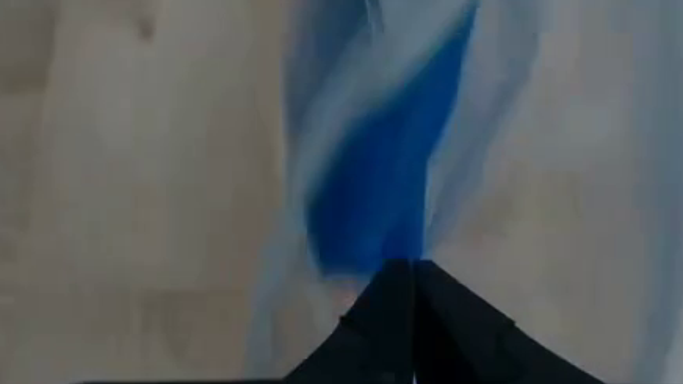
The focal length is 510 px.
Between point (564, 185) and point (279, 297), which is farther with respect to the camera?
point (564, 185)

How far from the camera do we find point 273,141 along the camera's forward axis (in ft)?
0.78

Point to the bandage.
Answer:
(389,157)

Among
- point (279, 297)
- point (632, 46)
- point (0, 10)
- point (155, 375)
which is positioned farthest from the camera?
point (632, 46)

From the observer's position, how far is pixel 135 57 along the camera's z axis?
244 mm

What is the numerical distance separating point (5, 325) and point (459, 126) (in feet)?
0.71

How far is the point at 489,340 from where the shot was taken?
6.8 centimetres

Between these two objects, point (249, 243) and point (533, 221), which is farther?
point (533, 221)

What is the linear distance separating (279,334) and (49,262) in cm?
8.9

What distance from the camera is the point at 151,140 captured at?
0.23 metres

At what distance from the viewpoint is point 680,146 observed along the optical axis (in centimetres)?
30.5

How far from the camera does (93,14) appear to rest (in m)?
0.25

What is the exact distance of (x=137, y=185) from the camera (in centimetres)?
21.3

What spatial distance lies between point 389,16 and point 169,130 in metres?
0.15

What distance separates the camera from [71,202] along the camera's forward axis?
203 mm

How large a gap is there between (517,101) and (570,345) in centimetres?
13.9

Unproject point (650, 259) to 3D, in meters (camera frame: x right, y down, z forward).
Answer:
(0.161, 0.035, 0.256)

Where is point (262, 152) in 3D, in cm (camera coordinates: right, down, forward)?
(-3.6, -1.8, 23.4)
